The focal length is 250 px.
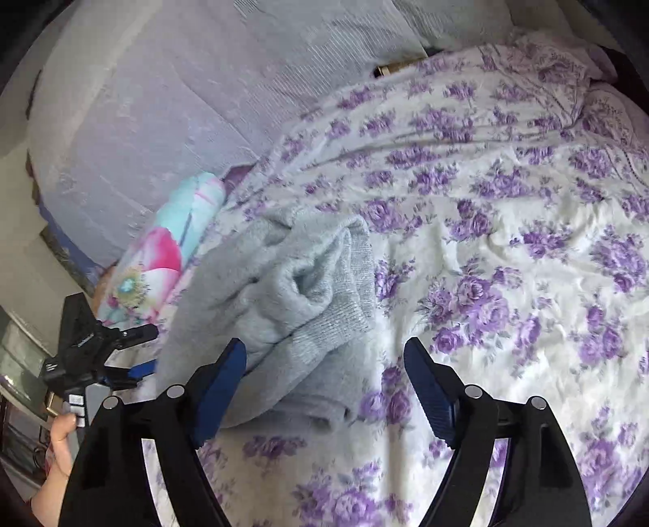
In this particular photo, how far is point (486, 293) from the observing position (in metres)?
0.147

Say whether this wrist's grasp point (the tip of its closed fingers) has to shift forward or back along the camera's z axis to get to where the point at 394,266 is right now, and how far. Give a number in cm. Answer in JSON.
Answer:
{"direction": "forward", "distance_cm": 8.3}

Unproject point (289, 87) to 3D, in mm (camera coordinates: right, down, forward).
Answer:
(-74, -383, 396)

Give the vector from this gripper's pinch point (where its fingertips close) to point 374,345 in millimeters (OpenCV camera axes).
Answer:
(34, 14, 46)

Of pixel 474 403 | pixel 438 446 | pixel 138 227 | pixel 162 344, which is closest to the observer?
pixel 474 403

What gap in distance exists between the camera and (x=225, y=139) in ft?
1.723

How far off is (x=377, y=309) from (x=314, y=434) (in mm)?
106

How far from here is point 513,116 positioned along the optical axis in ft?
0.734

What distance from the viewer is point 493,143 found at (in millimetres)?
229

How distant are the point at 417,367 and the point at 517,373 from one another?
76mm

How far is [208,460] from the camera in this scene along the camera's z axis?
16.1cm

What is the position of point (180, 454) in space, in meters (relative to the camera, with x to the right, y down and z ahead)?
(-0.038, 0.046, 0.044)

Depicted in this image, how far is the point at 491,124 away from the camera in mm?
242

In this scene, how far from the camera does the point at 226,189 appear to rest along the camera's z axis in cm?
61.3

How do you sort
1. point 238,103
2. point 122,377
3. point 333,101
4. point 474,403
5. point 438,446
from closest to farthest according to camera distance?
point 474,403
point 438,446
point 122,377
point 333,101
point 238,103

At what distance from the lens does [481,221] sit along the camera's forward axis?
0.182m

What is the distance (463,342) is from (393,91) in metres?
0.393

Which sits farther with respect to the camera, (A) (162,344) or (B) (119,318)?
(B) (119,318)

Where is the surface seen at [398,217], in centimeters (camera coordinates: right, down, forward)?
(7.5, -6.1, 24.7)

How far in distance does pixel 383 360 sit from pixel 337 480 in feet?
0.293

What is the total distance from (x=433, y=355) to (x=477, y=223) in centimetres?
12.1

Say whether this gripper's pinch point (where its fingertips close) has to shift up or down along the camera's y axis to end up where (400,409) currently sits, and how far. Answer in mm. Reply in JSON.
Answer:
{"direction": "down", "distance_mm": 46}

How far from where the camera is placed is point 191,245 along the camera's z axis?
49.9cm

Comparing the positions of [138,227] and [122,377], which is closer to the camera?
[122,377]

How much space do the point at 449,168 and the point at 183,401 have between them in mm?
308

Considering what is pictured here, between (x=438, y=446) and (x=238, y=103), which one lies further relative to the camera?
(x=238, y=103)

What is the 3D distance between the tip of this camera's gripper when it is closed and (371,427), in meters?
0.064
